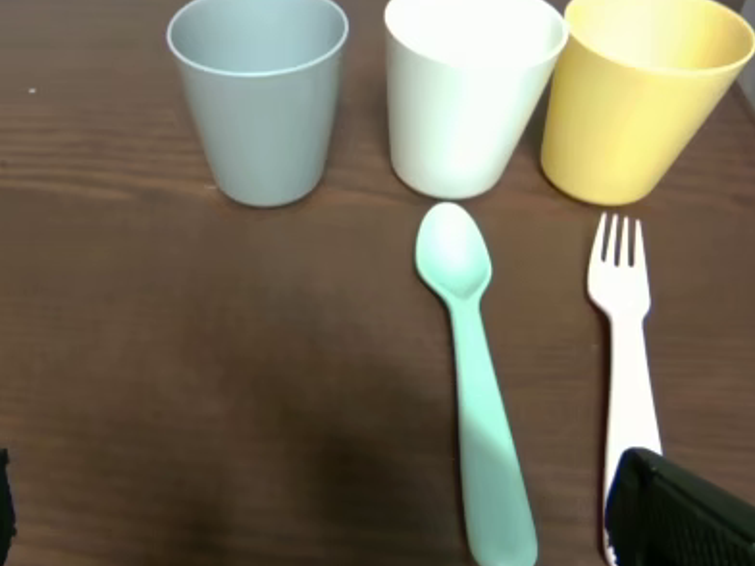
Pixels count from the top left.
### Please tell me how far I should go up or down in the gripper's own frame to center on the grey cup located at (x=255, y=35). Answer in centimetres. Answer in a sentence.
In the end effector's frame, the vertical correction needed to align with the grey cup located at (x=255, y=35) is 3.7 cm up.

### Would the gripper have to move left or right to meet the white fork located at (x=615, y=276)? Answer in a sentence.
Horizontally, the white fork located at (x=615, y=276) is offset from the gripper to the right.

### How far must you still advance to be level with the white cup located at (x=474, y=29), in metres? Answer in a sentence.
Along where the gripper points, the separation between its tips and the white cup located at (x=474, y=29) is 0.253 m.

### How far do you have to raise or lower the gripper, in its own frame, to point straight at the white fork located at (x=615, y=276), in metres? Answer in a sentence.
For the arm to point straight at the white fork located at (x=615, y=276), its up/down shift in the tool frame is 0.056 m down.

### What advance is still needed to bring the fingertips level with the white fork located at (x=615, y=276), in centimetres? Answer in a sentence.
The axial distance from the jaws to the white fork located at (x=615, y=276) is 17.5 cm.

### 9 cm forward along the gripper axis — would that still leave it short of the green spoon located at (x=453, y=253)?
yes

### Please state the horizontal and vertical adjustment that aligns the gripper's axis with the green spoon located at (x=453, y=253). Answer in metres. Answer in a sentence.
The in-plane displacement from the gripper axis to the green spoon located at (x=453, y=253) amounts to 0.069 m right and 0.048 m down.

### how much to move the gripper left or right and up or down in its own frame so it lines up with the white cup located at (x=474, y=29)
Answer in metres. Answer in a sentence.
Aligning the claw with the white cup located at (x=474, y=29) in the gripper's frame takes 0.085 m right and 0.040 m up.

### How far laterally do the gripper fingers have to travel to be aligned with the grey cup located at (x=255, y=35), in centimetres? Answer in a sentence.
The side offset from the fingertips to the grey cup located at (x=255, y=35) works out to 2.2 cm left.

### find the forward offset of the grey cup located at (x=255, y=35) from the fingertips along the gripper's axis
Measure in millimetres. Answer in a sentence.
The approach-axis offset between the TCP and the grey cup located at (x=255, y=35) is 248 mm.

